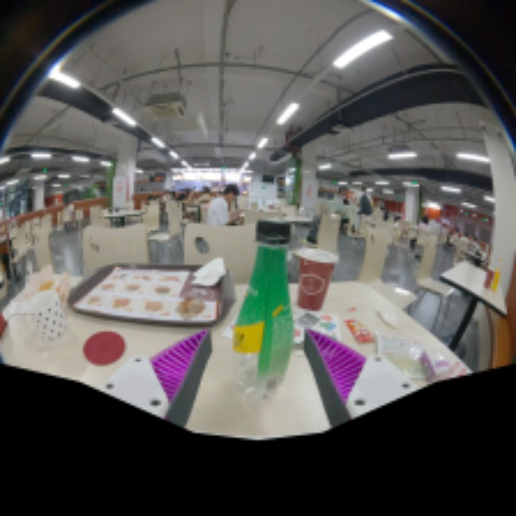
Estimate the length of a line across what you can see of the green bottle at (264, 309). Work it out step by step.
Physical span ≈ 4.2 cm
Edge pixels: (243, 309), (291, 309)
Apparent span = 291 − 243 = 48 px
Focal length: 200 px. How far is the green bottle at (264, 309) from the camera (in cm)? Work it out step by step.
Depth = focal length × physical span / apparent span = 200 × 4.2 / 48 = 17.5 cm
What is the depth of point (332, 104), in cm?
331.7
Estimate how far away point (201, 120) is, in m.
3.025
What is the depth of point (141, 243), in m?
0.712
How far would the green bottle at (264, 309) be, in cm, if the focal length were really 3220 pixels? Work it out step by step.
Depth = focal length × physical span / apparent span = 3220 × 4.2 / 48 = 281.8 cm
